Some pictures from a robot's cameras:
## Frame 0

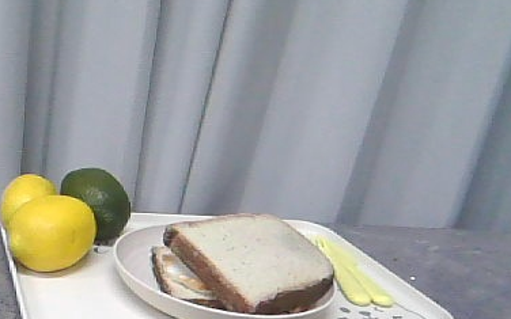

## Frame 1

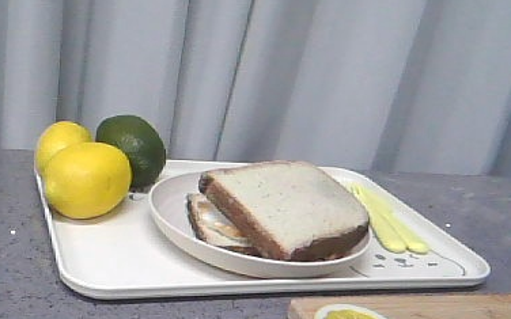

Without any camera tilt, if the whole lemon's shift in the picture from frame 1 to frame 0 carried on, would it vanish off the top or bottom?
Bottom
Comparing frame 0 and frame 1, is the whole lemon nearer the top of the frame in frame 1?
Yes
